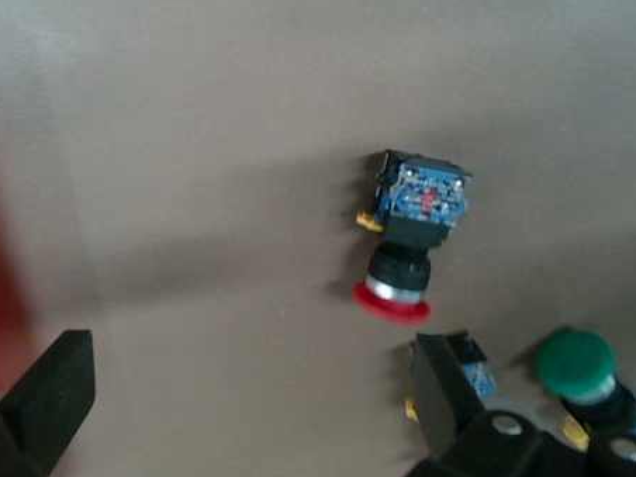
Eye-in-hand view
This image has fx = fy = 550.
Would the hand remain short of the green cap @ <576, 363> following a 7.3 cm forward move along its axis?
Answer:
Yes.
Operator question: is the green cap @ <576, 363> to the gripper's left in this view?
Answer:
No.
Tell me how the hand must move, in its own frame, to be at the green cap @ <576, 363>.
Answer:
Right: 15.9 cm, then down: 5.4 cm, then forward: 11.2 cm.
